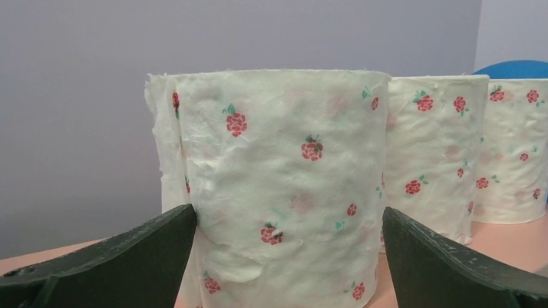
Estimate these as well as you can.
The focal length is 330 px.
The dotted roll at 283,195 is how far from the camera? 128mm.
